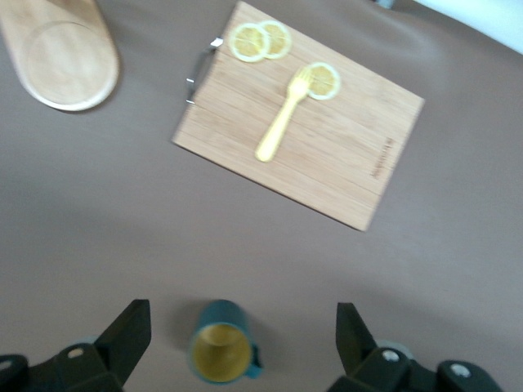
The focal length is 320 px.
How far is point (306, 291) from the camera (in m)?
0.51
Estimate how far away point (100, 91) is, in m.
0.46
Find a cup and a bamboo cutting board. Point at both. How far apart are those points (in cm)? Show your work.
Cup: at (222, 349), depth ≈ 47.1 cm
Bamboo cutting board: at (333, 163), depth ≈ 49.9 cm
Difference across the image ≈ 32.8 cm
Depth difference = 49.9 - 47.1 = 2.8 cm
Total distance = √(difference across the image² + depth difference²) = √(32.8² + 2.8²) = 32.9 cm
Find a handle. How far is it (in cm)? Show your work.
Position in the image: (267, 147)
Opposite edges: (260, 161), (291, 99)
Size in pixels = √((291 - 260)² + (161 - 99)²) = 69 px
True size ≈ 10.6 cm
Depth = focal length · true size / size in pixels = 320 · 10.6 / 69 = 49.2 cm
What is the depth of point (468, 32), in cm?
53.3
